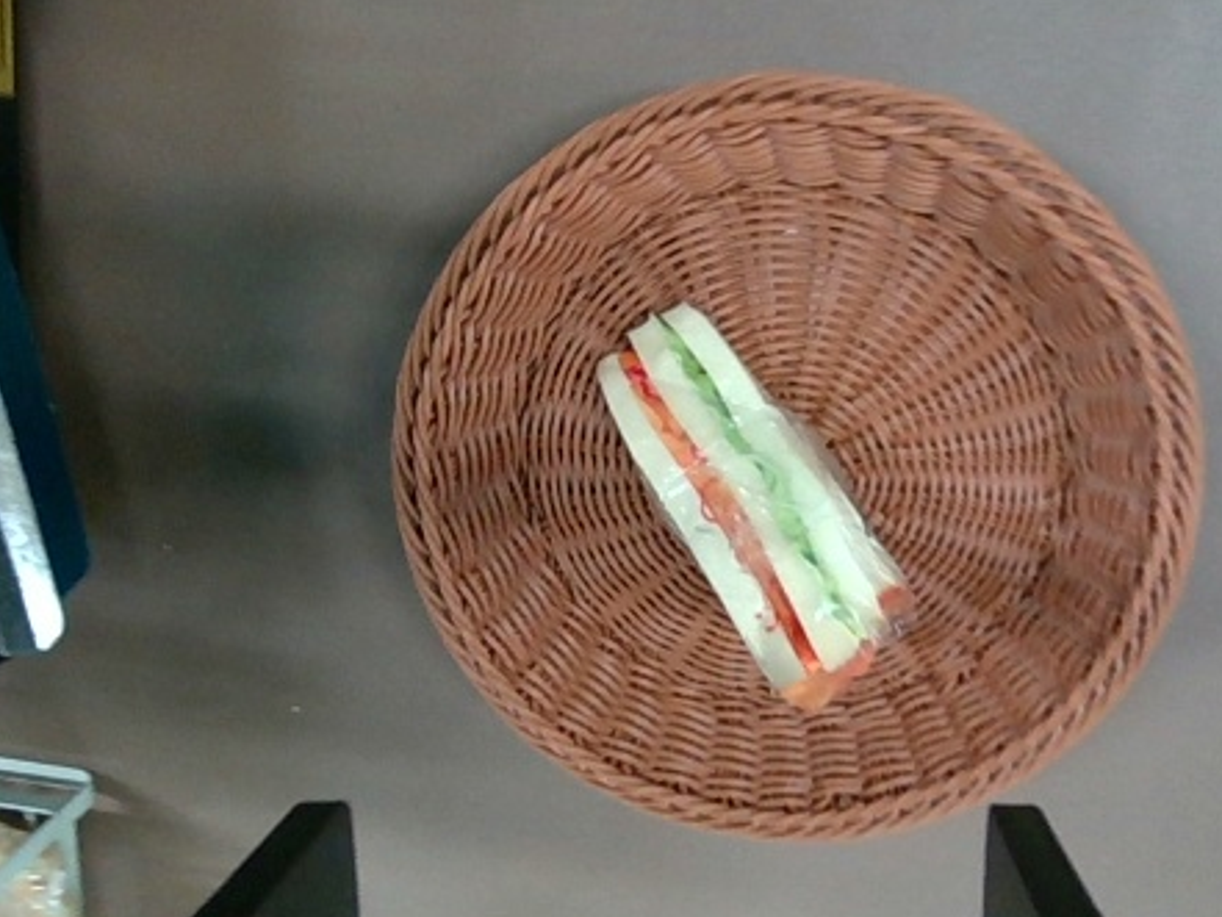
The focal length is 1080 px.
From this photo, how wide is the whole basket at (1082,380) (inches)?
11.4 inches
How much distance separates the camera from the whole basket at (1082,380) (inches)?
15.8 inches
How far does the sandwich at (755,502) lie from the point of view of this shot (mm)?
354 millimeters
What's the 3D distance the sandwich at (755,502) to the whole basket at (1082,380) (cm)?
13.8 centimeters
